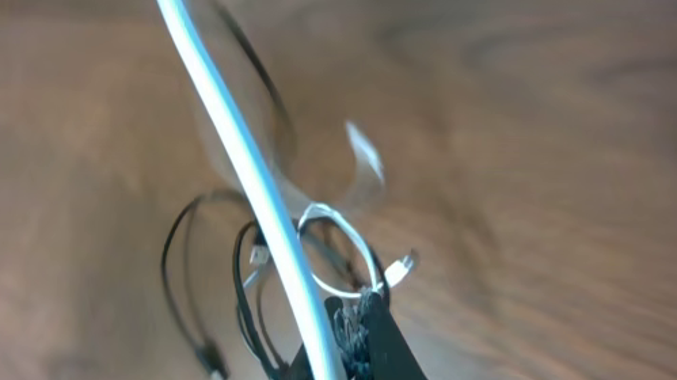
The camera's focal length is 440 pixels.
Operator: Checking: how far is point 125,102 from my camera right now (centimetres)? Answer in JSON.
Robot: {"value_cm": 57.7}
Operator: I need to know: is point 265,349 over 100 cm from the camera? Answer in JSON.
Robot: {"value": false}
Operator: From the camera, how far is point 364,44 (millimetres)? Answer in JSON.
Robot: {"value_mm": 460}
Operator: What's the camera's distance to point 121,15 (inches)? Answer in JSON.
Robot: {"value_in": 24.8}
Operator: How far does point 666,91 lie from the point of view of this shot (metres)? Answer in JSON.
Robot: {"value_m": 0.342}
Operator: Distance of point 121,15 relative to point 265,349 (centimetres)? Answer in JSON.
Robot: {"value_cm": 51.7}
